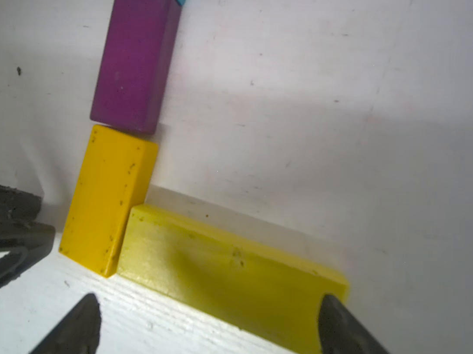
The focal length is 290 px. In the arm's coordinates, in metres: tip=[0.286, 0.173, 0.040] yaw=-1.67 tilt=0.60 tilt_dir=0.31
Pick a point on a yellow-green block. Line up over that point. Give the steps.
Yellow-green block: at (230, 283)
Spot straight below the gripper: (219, 284)
Gap right in the image ≈ 0.005 m
Gap up in the image ≈ 0.001 m
Image right, in the arm's axes = (cos(yaw), sin(yaw)) = (cos(-1.67), sin(-1.67)) = (-0.099, -0.995)
Image up, in the arm's axes = (-sin(yaw), cos(yaw)) = (0.995, -0.099)
Move = gap right × image right + gap up × image up = 0.005 × (-0.099, -0.995) + 0.001 × (0.995, -0.099) = (0.001, -0.005) m
Goal = tip + move = (0.286, 0.173) + (0.001, -0.005) = (0.287, 0.168) m
Distance to move = √(0.001² + (-0.005)²) = 0.005 m
Already lined up (within 0.02 m)? 0.005 < 0.02, so yes
